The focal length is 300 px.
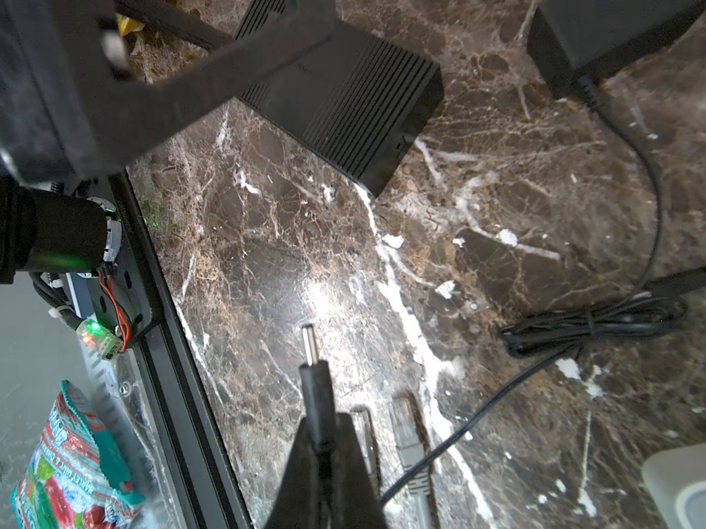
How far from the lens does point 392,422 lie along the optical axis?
0.571ft

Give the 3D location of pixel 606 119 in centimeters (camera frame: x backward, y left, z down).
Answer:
(-15.0, -11.8, -6.4)

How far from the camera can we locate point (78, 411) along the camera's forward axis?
0.767ft

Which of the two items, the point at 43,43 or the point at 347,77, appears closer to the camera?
the point at 43,43

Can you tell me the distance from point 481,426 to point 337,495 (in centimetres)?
12.2

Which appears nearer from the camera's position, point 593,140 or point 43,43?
point 43,43

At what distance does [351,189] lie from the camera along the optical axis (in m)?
0.191

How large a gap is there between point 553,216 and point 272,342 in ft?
0.584

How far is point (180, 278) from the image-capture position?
237 mm

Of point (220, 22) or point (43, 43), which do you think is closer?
point (43, 43)

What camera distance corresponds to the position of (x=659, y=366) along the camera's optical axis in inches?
5.53

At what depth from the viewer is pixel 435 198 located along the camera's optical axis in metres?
0.174

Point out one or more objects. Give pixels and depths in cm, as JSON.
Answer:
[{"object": "plug", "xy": [316, 380], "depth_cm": 7.4}]

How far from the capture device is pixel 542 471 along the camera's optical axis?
0.151 meters

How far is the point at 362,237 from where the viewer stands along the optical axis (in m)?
0.187

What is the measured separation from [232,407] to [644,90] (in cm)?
29.0

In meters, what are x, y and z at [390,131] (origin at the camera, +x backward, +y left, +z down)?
(-0.159, -0.019, -0.066)

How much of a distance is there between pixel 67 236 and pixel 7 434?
11.03 inches
